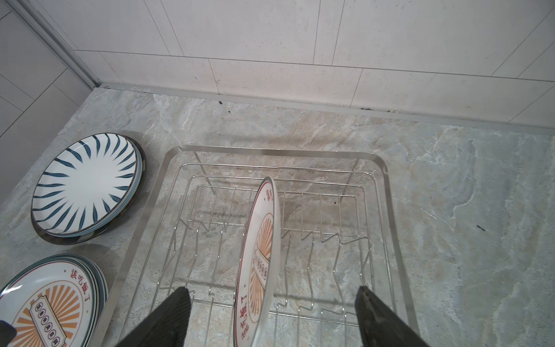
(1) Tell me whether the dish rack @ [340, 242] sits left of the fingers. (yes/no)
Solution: no
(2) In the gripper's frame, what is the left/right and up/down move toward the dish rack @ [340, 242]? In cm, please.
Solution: right 11 cm and down 13 cm
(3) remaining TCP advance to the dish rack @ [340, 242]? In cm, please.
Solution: approximately 18 cm
